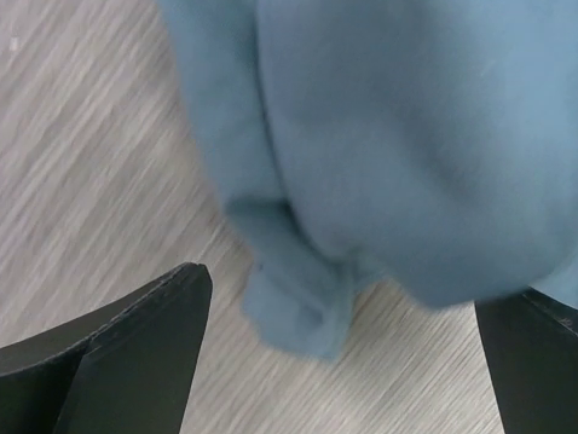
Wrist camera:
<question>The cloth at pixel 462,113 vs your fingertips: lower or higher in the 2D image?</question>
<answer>higher</answer>
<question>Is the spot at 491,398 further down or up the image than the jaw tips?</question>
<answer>down</answer>
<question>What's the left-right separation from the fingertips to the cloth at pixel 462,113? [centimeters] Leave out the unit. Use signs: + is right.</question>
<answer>2.5</answer>
